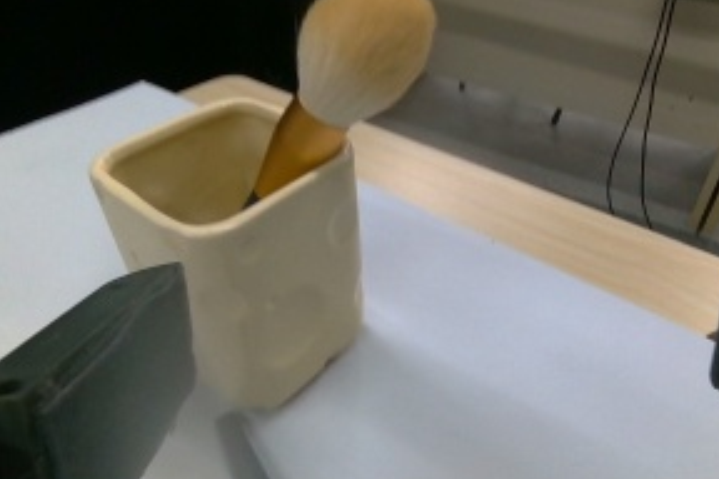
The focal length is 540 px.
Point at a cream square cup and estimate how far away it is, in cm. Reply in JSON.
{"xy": [270, 253], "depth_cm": 19.3}
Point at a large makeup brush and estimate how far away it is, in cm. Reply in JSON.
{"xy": [365, 36], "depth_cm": 16.9}
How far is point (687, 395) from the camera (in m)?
0.252
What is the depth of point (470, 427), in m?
0.240
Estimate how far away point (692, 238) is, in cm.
137.6
